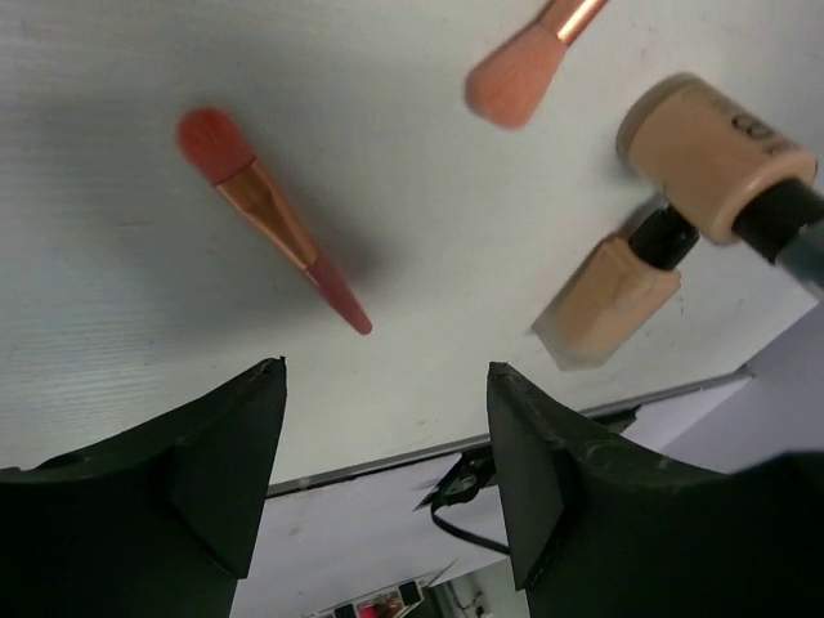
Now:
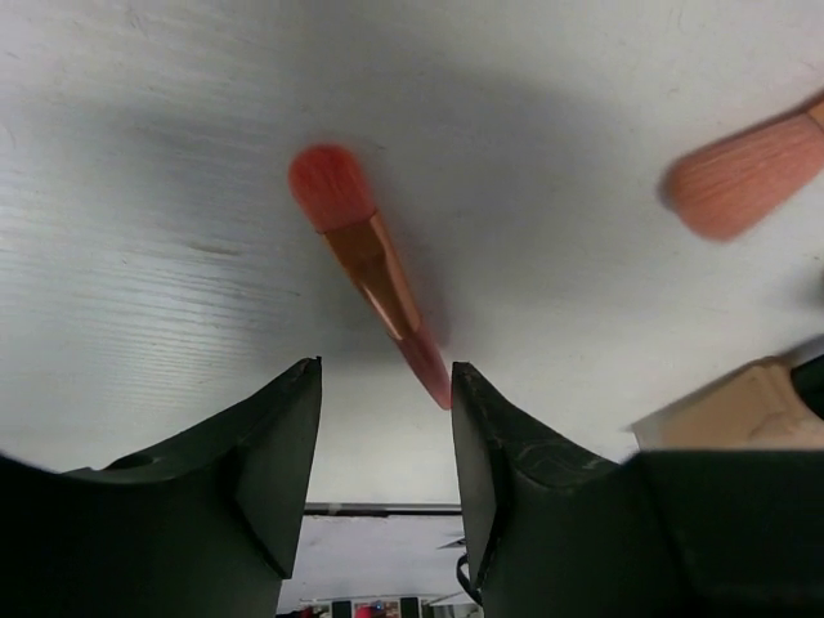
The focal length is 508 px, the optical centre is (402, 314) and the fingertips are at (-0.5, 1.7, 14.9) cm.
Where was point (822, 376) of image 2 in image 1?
[650, 235]
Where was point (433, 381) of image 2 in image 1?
[349, 310]
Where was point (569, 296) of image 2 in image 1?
[434, 209]
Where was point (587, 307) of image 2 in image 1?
[452, 216]
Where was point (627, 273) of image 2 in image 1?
[470, 177]
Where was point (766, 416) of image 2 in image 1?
[618, 279]
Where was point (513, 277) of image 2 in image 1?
[383, 199]
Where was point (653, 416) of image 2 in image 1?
[545, 313]
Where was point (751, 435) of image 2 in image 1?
[613, 301]
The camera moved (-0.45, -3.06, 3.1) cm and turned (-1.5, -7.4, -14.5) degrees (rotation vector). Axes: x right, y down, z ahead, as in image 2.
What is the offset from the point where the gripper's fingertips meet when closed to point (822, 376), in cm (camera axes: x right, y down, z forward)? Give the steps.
Match in image 1: (650, 235)
Lens distortion: small
With the camera's turn undone = (650, 235) rotated by (1.5, 7.4, 14.5) degrees = (753, 293)
Parallax in y = 293 − 376 = -83 px
Pixels from centre = 293 − 314 = -21 px
Depth = (focal length × move down − pixels from centre × move ahead) / parallax = (508 × (-3.06) − (-21) × 3.1) / (-83) = (-1554.48 − (-65.1)) / (-83) = -1489.38 / (-83) = 17.9 cm
Right of the camera ≈ 15.0 cm
Down from the camera ≈ 2.2 cm
From the fingertips = (right, down, depth) − fingertips = (15.0, 2.2, 17.9) − (-0.5, 1.7, 14.9) = (15.5, 0.5, 3.0) cm
Would the fingertips close on that exact spot? no
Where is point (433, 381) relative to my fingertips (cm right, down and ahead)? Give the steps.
Match in image 1: (349, 310)
Lens distortion: small
With the camera's turn undone = (349, 310) rotated by (1.5, 7.4, 14.5) degrees = (418, 292)
Parallax in y = 292 − 381 = -89 px
Pixels from centre = 292 − 314 = -22 px
Depth = (focal length × move down − pixels from centre × move ahead) / parallax = (508 × (-3.06) − (-22) × 3.1) / (-89) = (-1554.48 − (-68.2)) / (-89) = -1486.28 / (-89) = 16.7 cm
Right of the camera = (x − centre x) × depth / focal length = (433 − 402) × 16.7 / 508 = 1.0 cm
Down from the camera = (y − centre y) × depth / focal length = (381 − 314) × 16.7 / 508 = 2.2 cm
From the fingertips = (right, down, depth) − fingertips = (1.0, 2.2, 16.7) − (-0.5, 1.7, 14.9) = (1.5, 0.5, 1.8) cm
Would the fingertips close on that exact spot? maybe
